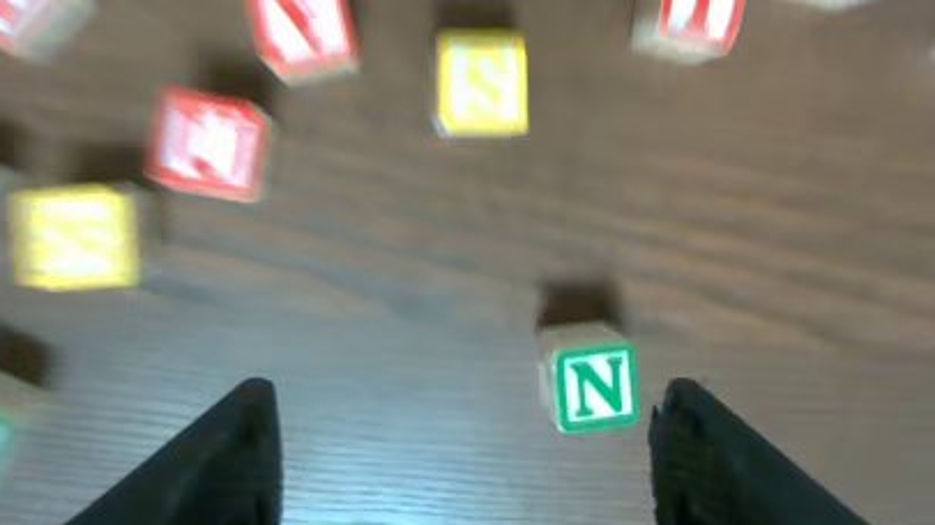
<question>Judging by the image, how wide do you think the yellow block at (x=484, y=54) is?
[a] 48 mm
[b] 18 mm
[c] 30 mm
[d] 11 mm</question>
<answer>c</answer>
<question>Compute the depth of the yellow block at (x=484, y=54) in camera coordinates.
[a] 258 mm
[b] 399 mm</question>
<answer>a</answer>
